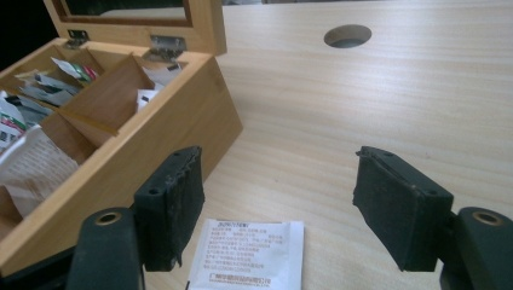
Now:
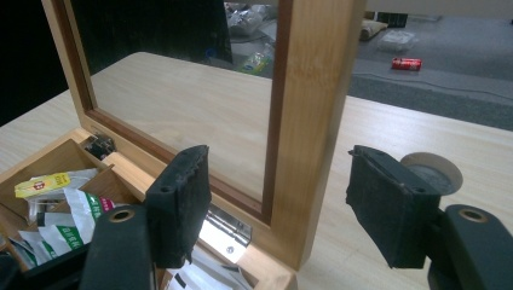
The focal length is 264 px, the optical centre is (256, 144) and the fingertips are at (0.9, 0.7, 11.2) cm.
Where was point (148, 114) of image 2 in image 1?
out of view
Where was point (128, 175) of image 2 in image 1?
[101, 48]
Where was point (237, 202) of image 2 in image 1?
[172, 22]
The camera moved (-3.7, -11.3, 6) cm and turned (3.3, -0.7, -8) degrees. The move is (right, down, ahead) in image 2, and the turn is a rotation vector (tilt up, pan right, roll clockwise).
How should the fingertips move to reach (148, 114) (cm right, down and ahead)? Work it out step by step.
Same point in image 1: out of view, so can't triangulate
Depth ≈ 18.0 cm
Right of the camera = (x − centre x) × depth / focal length = (148 − 256) × 18.0 / 264 = -7.4 cm
Down from the camera = (y − centre y) × depth / focal length = (114 − 144) × 18.0 / 264 = -2.0 cm
Offset = (right, down, depth) − fingertips = (-7.4, -2.0, 18.0) − (0.9, 0.7, 11.2) = (-8.3, -2.7, 6.8) cm
Would the fingertips close on that exact spot? no
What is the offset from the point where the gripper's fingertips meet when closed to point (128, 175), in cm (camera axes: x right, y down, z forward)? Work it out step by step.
Same point in image 1: (101, 48)
Lens distortion: small
With the camera's turn undone = (101, 48) rotated by (-3.3, 0.7, 8) degrees = (122, 46)
Parallax in y = 46 − 175 = -129 px
Pixels from centre = 46 − 144 = -98 px
Depth = (focal length × move down − pixels from centre × move ahead) / parallax = (264 × (-11.3) − (-98) × 6) / (-129) = (-2983.2 − (-588)) / (-129) = -2395.2 / (-129) = 18.6 cm
Right of the camera = (x − centre x) × depth / focal length = (128 − 256) × 18.6 / 264 = -9.0 cm
Down from the camera = (y − centre y) × depth / focal length = (175 − 144) × 18.6 / 264 = 2.2 cm
Offset = (right, down, depth) − fingertips = (-9.0, 2.2, 18.6) − (0.9, 0.7, 11.2) = (-9.9, 1.5, 7.4) cm
Would the fingertips close on that exact spot? no
